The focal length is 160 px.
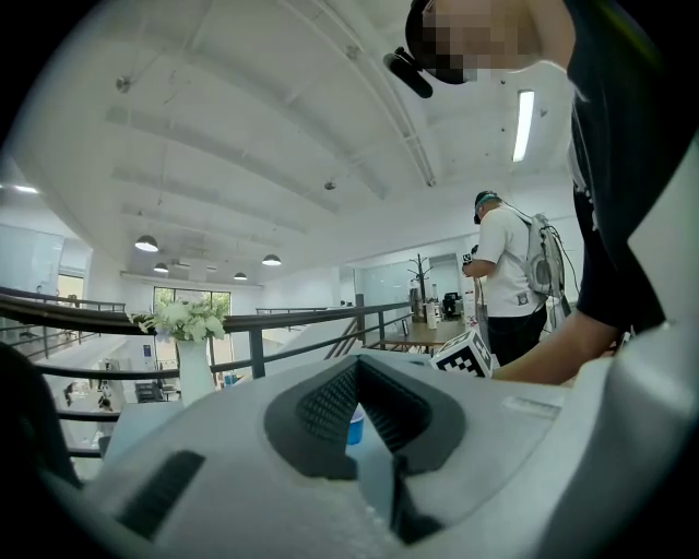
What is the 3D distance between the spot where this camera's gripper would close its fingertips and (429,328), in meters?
1.950

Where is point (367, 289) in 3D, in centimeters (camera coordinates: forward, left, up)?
(580.3, -45.1, -46.0)

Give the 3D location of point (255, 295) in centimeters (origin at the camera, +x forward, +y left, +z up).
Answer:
(665.3, 443.2, -82.0)

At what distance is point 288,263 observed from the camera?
599.5 centimetres

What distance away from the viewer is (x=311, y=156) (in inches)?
112.63

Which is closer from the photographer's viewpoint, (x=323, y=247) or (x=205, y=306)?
(x=205, y=306)

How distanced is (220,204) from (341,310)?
15.168 ft

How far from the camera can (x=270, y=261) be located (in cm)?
456.5

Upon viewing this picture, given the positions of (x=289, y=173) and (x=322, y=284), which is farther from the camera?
(x=322, y=284)

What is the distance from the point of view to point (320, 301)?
5.149 meters

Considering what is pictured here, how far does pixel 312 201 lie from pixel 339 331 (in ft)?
11.107

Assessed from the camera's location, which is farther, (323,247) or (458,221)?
(323,247)

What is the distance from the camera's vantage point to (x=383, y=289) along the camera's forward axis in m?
5.582

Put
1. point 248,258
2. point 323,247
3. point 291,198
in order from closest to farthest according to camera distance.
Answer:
point 291,198 < point 323,247 < point 248,258

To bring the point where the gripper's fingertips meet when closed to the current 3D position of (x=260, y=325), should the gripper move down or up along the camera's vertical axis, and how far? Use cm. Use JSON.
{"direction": "down", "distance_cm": 20.1}

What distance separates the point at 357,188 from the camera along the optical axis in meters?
3.931

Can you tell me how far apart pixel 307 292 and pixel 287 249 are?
1969 mm

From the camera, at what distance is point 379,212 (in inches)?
165.10

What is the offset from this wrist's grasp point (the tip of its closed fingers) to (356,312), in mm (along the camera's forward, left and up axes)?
(1415, -9, -285)

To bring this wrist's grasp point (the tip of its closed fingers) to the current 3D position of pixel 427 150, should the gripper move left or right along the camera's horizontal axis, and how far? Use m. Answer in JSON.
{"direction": "right", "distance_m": 1.339}

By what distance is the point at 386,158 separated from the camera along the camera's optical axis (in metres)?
2.934

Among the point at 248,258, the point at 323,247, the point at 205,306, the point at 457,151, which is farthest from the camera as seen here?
the point at 248,258

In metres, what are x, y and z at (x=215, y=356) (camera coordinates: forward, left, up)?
(5.778, 6.352, -3.645)

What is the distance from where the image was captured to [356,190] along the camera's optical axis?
4.022 metres

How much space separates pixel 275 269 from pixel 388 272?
447.5cm

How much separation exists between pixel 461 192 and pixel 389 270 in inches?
126.83

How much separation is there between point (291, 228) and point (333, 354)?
420.0 centimetres
